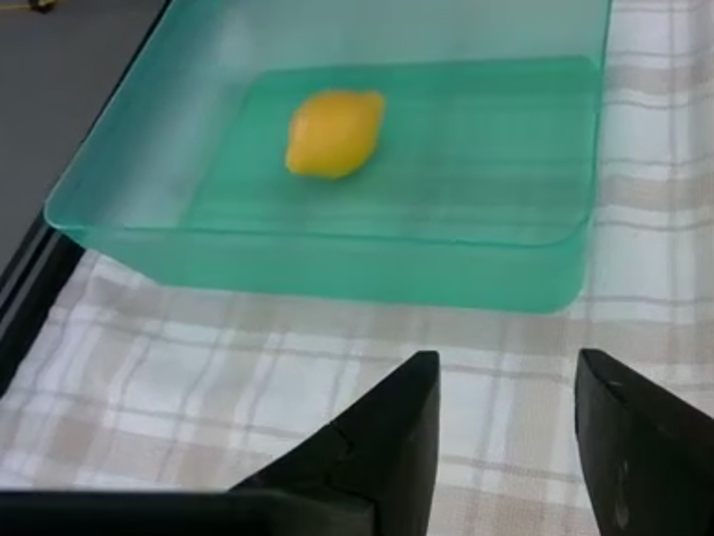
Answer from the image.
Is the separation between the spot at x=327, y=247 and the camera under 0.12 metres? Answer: Nope
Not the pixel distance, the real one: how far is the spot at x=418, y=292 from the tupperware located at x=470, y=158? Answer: 0.092 metres
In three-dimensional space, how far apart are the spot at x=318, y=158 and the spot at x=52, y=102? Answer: 2.046 metres
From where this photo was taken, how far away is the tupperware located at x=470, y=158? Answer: 0.320 metres
